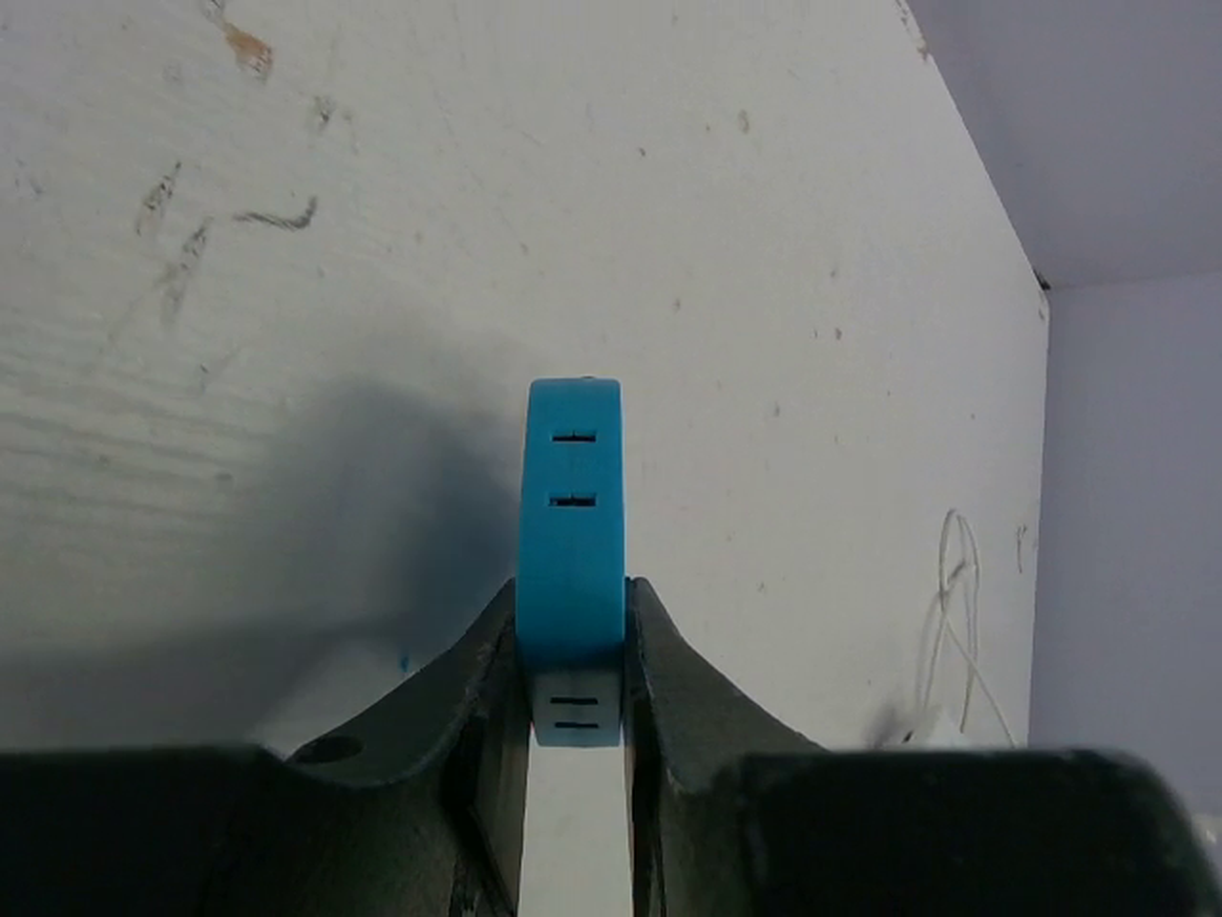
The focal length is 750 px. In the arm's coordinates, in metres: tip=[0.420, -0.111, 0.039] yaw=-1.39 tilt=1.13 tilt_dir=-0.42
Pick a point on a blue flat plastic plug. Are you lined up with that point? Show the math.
Blue flat plastic plug: at (575, 497)
Spot straight below the gripper: (472, 571)
Offset right in the image: about -0.020 m, after correcting for the viewing angle (in raw pixels, the point is right of the landing spot)
Offset up in the image: about 0.019 m
Image right, in the arm's axes = (cos(yaw), sin(yaw)) = (cos(-1.39), sin(-1.39)) = (0.180, -0.984)
Image up, in the arm's axes = (-sin(yaw), cos(yaw)) = (0.984, 0.180)
Move = offset right * image right + offset up * image up = -0.020 * (0.180, -0.984) + 0.019 * (0.984, 0.180) = (0.015, 0.023) m
Goal = tip + move = (0.420, -0.111) + (0.015, 0.023) = (0.435, -0.088) m
Length of the move = sqrt(0.015^2 + 0.023^2) = 0.027 m
Lined up (within 0.02 m)? 0.027 >= 0.02, so no
